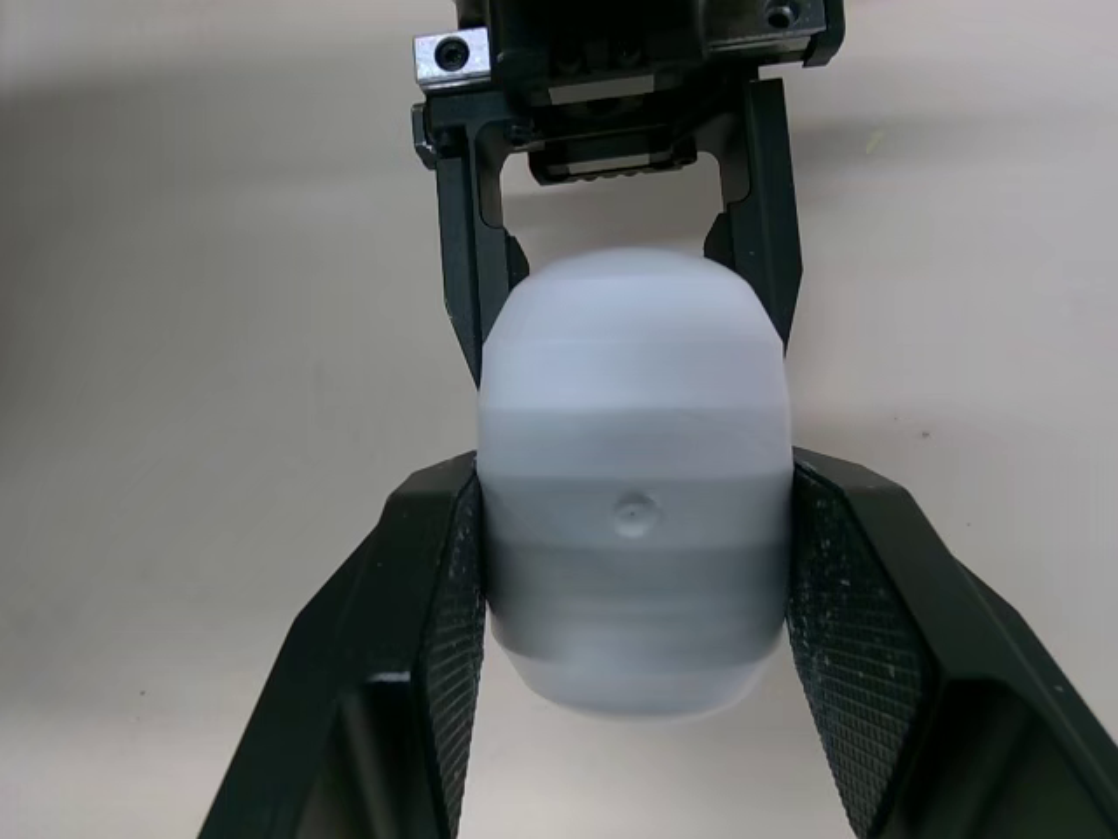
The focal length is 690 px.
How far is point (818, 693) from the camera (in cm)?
7.9
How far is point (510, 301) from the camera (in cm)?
9.6
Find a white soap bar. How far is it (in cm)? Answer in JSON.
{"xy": [634, 446], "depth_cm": 7.8}
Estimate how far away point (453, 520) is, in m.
0.07
